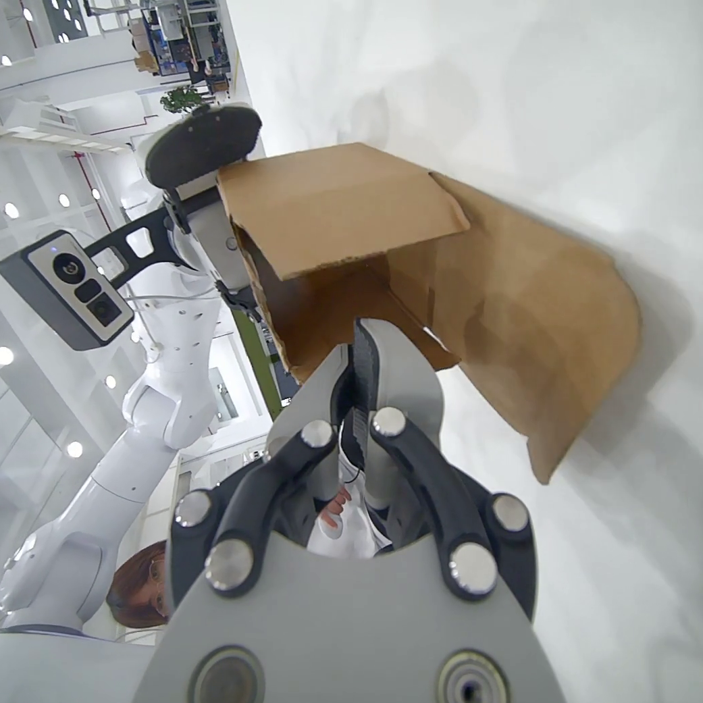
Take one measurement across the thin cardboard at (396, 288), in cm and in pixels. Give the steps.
Physical size ≈ 12.8 cm
Edges: (230, 218), (616, 381)
Apparent size = √((616 − 230)² + (381 − 218)²) = 419 px
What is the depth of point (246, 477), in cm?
7.4
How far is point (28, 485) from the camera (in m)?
3.476
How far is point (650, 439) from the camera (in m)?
0.074
